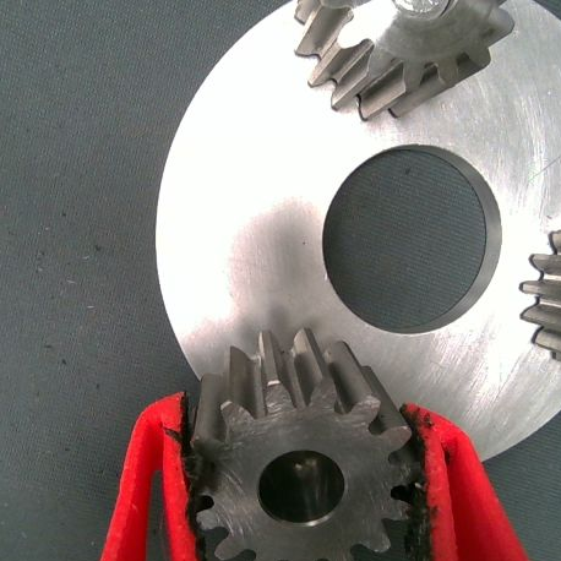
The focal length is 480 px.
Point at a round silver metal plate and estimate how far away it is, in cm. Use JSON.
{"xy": [262, 156], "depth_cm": 12.4}
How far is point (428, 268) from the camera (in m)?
0.14
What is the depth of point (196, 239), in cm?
12.6
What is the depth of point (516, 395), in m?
0.14
